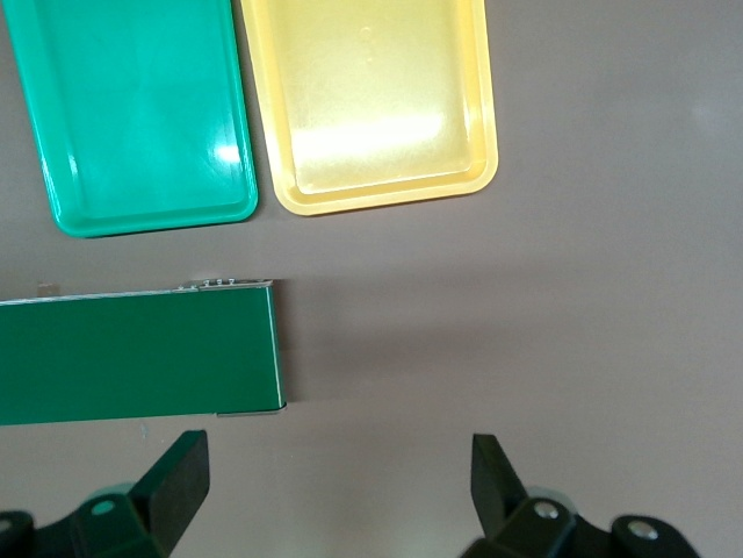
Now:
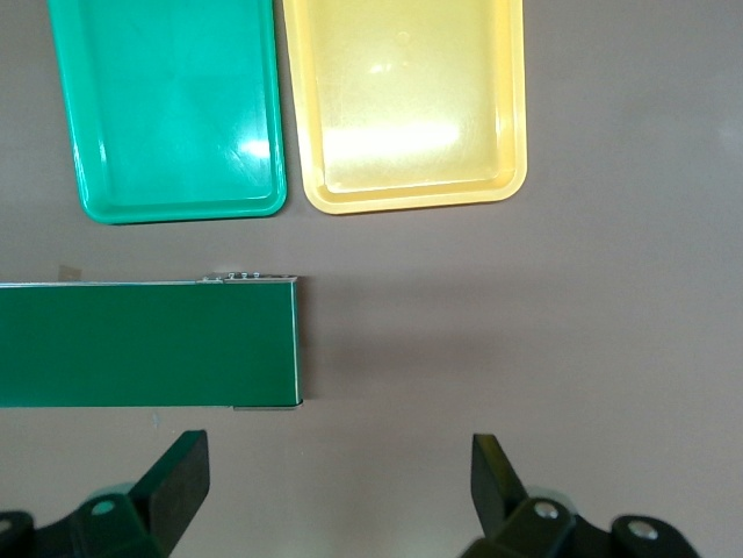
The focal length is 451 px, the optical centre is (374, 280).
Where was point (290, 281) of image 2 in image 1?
[265, 286]
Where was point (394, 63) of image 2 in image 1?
[358, 60]
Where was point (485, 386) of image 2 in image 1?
[471, 380]
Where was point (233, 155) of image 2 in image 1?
[203, 161]
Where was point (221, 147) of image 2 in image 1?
[190, 154]
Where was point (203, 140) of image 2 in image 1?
[172, 148]
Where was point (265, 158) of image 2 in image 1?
[235, 163]
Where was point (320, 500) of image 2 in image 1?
[313, 502]
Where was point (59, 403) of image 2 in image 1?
[43, 419]
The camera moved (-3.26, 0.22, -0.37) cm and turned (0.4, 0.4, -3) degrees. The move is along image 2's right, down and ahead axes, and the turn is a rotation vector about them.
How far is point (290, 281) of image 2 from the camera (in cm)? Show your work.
Match in image 1: (265, 286)
Lens distortion: small
Corrected for the turn = (265, 286) rotated by (-0.4, -0.4, 3) degrees = (261, 283)
Shift in x = 261 − 290 = -29 px
Pixels from centre = 261 − 374 = -113 px
Depth = (focal length × move right − pixels from centre × move ahead) / shift = (451 × (-3.26) − (-113) × (-0.37)) / (-29) = (-1470.26 − 41.81) / (-29) = -1512.07 / (-29) = 52.1 cm
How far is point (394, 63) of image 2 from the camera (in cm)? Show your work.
Match in image 1: (358, 60)
Lens distortion: small
Corrected for the turn = (358, 60) rotated by (-0.4, -0.4, 3) degrees = (366, 63)
Shift in x = 366 − 394 = -28 px
Pixels from centre = 366 − 374 = -8 px
Depth = (focal length × move right − pixels from centre × move ahead) / shift = (451 × (-3.26) − (-8) × (-0.37)) / (-28) = (-1470.26 − 2.96) / (-28) = -1473.22 / (-28) = 52.6 cm
